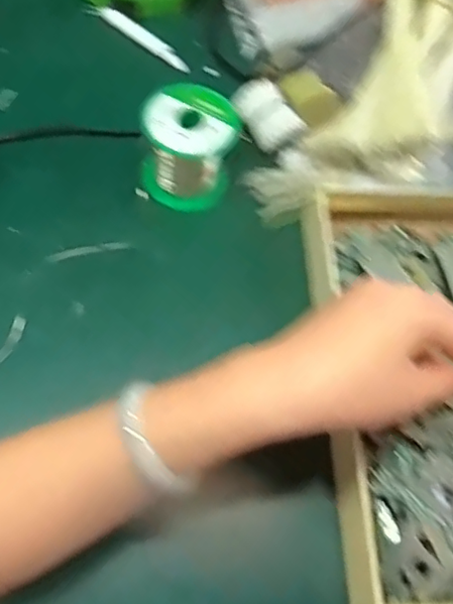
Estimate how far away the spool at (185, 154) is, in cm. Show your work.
Edge pixels: (190, 82), (190, 212)
True size ≈ 10.3 cm
Size in the image = 212 − 82 = 130 px
Focal length ≈ 590 px
Depth = focal length × true size / size in the image = 590 × 10.3 / 130 = 46.7 cm
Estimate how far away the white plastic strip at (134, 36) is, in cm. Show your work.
Edge pixels: (98, 7), (190, 70)
True size ≈ 11.0 cm
Size in the image = √((190 − 98)² + (70 − 7)²) = 112 px
Depth = focal length × true size / size in the image = 590 × 11.0 / 112 = 57.9 cm
